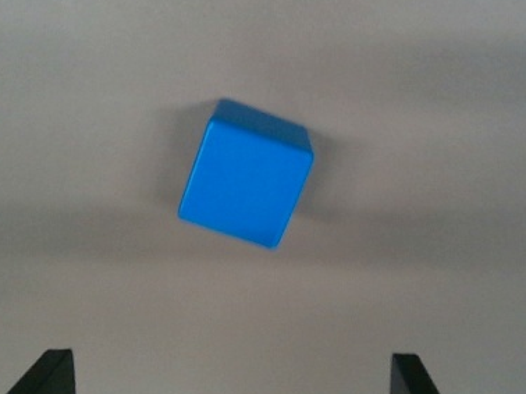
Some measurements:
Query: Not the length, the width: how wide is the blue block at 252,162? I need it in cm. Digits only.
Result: 4.9
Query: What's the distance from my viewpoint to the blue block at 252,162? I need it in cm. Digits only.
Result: 24.0
